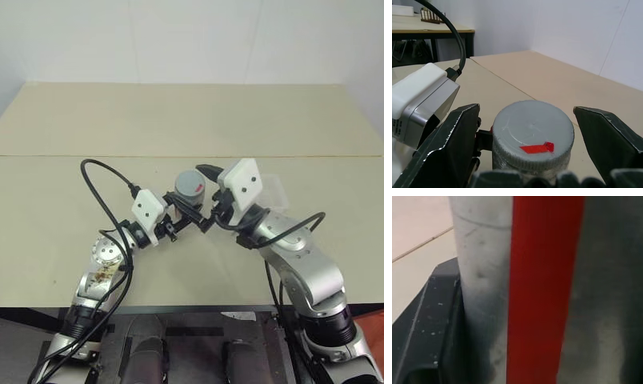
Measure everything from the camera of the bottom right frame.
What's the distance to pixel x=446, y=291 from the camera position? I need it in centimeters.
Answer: 7.1 centimeters
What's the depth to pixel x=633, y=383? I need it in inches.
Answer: 3.0 inches
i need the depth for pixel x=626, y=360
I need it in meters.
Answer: 0.069 meters
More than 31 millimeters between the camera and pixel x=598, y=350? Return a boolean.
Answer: True
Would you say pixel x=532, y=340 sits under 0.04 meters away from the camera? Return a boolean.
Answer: False
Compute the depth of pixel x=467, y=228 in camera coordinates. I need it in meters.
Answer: 0.059 meters
